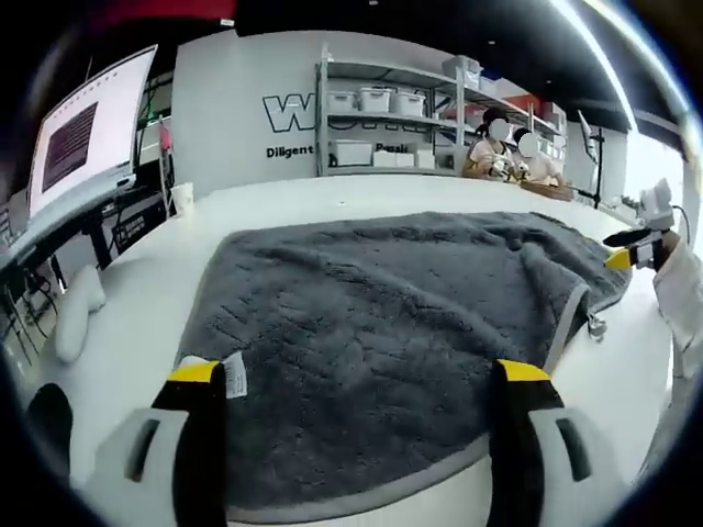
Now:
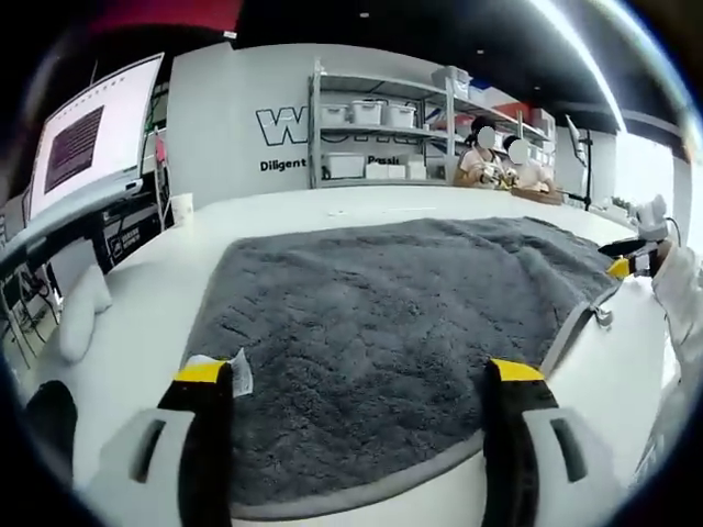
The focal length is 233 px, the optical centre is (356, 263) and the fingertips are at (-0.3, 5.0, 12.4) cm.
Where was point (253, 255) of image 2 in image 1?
[246, 250]
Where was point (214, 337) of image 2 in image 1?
[207, 338]
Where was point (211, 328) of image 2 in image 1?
[204, 329]
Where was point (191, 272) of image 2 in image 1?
[186, 268]
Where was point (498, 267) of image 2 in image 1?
[500, 266]
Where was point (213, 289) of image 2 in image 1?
[206, 286]
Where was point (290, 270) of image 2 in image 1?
[284, 267]
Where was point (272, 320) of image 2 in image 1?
[265, 320]
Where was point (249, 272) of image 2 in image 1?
[243, 268]
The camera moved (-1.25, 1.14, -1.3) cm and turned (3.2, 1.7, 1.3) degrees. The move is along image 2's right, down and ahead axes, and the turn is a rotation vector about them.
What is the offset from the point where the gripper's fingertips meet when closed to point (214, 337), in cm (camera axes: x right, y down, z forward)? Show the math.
In image 1: (207, 338)
Lens distortion: too large to triangulate
Depth by eye ≈ 13.1 cm
Right of the camera ≈ -9.6 cm
Down from the camera ≈ 5.0 cm
Offset = (right, down, depth) - fingertips = (-9.6, 5.0, 13.1) - (-0.3, 5.0, 12.4) = (-9.3, 0.0, 0.7) cm
Between the fingers? no
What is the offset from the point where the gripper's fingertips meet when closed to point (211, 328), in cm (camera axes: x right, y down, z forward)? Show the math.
In image 1: (204, 329)
Lens distortion: too large to triangulate
Depth by eye ≈ 13.8 cm
Right of the camera ≈ -10.3 cm
Down from the camera ≈ 4.7 cm
Offset = (right, down, depth) - fingertips = (-10.3, 4.7, 13.8) - (-0.3, 5.0, 12.4) = (-10.0, -0.3, 1.4) cm
Between the fingers? no
